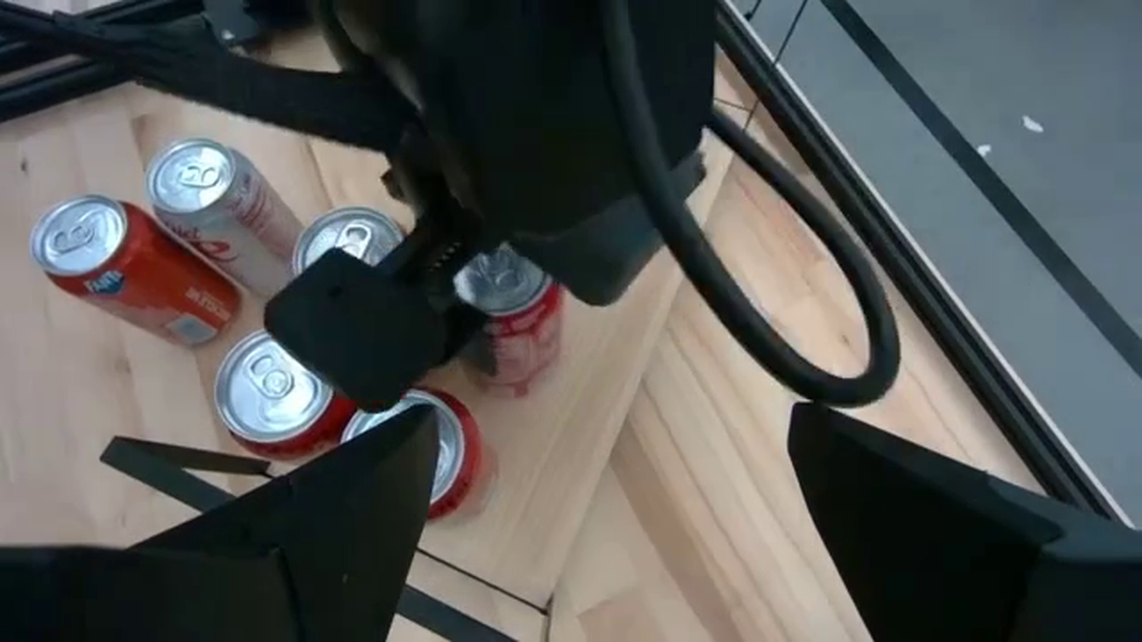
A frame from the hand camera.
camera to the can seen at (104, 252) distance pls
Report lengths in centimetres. 33.7 cm
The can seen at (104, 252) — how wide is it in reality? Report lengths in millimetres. 64 mm
